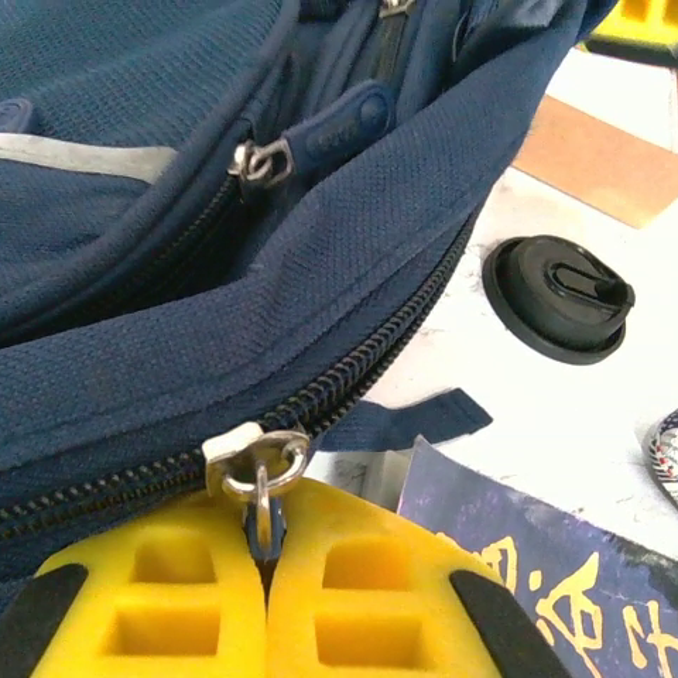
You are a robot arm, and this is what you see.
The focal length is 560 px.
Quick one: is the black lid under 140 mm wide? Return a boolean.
true
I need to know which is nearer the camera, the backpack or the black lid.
the backpack
